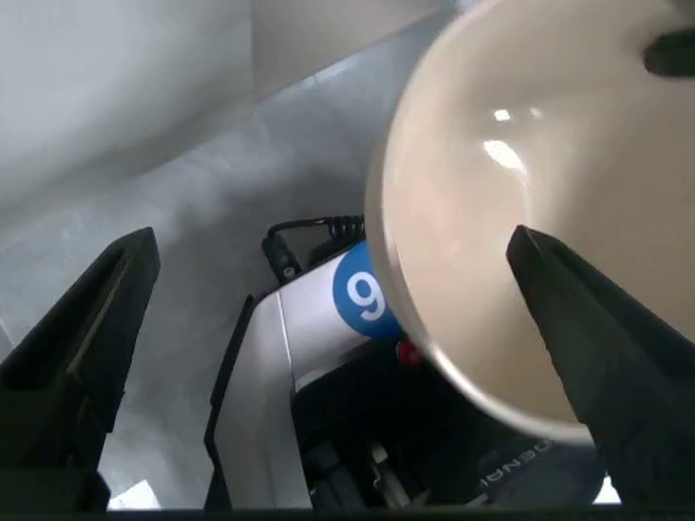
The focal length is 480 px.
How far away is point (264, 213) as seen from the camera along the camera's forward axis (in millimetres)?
666

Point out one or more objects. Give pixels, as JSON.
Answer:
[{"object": "bowl", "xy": [563, 217]}]

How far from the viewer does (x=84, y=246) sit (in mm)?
610

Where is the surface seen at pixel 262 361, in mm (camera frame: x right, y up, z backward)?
(-80, -95, -439)

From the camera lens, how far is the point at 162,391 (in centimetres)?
64.5

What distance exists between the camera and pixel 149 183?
24.76 inches

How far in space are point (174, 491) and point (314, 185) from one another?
488mm

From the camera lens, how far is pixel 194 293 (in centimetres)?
64.9

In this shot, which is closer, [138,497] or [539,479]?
[539,479]

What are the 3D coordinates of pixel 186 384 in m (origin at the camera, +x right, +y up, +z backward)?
(-0.231, -0.177, -0.652)

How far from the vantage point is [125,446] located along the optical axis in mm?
636

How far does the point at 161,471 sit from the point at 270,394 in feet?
1.102

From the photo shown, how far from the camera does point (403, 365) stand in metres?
0.468

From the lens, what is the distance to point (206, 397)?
2.162 ft

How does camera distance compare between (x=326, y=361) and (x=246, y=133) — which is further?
(x=246, y=133)

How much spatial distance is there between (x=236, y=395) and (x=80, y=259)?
1.101ft

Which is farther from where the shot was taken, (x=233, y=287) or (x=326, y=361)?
(x=233, y=287)

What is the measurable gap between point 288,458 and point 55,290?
40.3 cm
